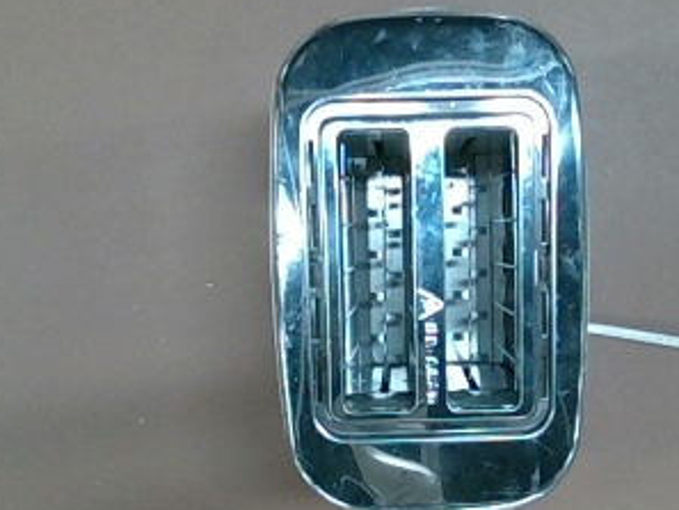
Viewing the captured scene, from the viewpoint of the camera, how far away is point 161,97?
624 mm

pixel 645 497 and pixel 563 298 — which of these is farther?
pixel 645 497

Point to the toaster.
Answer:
[428, 296]

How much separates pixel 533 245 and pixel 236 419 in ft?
0.930

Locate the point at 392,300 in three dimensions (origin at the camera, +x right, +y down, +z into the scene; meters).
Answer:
(0.028, 0.024, 0.457)

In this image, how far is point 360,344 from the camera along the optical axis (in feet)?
1.501

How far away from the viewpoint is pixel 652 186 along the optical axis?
0.603m

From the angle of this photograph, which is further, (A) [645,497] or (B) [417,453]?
(A) [645,497]

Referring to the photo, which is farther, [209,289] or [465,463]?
[209,289]

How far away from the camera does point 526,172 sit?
430 millimetres

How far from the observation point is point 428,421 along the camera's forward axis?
43.8cm

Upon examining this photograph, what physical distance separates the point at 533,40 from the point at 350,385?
0.191 m

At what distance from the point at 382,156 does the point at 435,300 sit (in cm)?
7.8

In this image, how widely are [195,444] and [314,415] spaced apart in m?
0.214

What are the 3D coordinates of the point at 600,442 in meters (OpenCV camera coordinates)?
(0.185, 0.133, 0.608)

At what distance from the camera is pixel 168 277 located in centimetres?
62.7

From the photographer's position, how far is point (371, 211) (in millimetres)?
458

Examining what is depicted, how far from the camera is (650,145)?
60.2cm
